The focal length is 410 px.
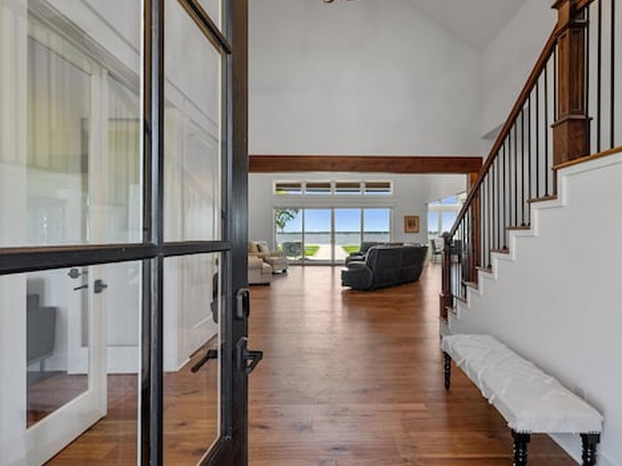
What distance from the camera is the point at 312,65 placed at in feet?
21.1

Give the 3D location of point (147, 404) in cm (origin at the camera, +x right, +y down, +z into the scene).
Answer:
(-28, 29, 73)

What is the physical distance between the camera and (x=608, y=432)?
1.79m

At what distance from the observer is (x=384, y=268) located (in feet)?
26.3

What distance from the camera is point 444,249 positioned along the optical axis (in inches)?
171

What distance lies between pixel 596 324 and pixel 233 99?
1933mm

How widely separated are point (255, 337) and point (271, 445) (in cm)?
229

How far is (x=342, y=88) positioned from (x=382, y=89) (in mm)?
622

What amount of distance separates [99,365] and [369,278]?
7.20m

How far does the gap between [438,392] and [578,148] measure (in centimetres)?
187

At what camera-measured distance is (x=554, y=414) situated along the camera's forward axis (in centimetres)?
173

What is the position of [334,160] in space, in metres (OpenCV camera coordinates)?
(0.39, -1.14, 6.47)

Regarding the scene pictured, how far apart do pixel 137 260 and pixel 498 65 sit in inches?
242

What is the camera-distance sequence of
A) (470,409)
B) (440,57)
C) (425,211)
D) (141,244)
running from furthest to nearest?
1. (425,211)
2. (440,57)
3. (470,409)
4. (141,244)

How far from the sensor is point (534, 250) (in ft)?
7.98

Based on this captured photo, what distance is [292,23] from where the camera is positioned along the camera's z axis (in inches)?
255

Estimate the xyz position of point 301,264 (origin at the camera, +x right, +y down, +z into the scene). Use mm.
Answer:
(-279, 1053, 13941)

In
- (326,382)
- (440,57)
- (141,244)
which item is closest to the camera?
(141,244)

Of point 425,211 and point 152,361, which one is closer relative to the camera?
point 152,361

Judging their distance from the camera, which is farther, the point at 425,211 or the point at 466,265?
the point at 425,211

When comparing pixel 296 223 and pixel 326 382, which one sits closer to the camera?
pixel 326 382

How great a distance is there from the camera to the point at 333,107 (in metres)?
6.43

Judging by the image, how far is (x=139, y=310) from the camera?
724 mm
